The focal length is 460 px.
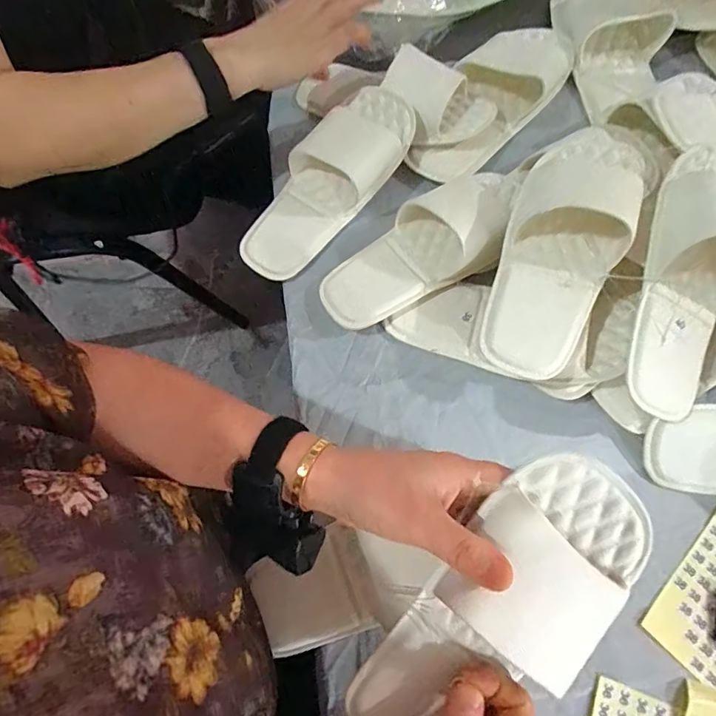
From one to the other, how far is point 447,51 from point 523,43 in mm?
95

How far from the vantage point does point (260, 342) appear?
117.1cm

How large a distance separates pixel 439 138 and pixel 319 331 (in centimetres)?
25.0

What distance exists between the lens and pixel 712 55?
1.889ft

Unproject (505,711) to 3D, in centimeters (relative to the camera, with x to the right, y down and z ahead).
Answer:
(8.8, 21.1, 27.6)

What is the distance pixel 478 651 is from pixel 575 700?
0.144 meters

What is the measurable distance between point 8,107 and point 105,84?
0.085 metres

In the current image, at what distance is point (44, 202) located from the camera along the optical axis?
70.4cm

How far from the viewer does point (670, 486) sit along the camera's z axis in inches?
16.30

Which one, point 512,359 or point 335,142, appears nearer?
point 512,359

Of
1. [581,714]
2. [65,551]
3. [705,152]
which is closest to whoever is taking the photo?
[65,551]

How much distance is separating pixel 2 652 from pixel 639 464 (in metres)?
0.459

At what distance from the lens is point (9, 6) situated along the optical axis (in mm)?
686

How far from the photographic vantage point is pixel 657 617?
1.250 feet

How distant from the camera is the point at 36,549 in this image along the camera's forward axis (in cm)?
21.0

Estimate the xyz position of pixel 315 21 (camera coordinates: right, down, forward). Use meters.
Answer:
(-0.042, -0.336, 0.461)

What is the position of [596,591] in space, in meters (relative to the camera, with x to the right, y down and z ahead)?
(0.136, 0.133, 0.263)

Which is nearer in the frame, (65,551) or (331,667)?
(65,551)

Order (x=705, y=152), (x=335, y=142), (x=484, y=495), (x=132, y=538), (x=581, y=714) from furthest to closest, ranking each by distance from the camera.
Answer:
(x=335, y=142) > (x=705, y=152) > (x=581, y=714) > (x=484, y=495) > (x=132, y=538)

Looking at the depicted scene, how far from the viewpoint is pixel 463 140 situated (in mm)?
506

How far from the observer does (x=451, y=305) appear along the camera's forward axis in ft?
1.503

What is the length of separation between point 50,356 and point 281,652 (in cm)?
28.7

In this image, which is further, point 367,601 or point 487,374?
point 487,374
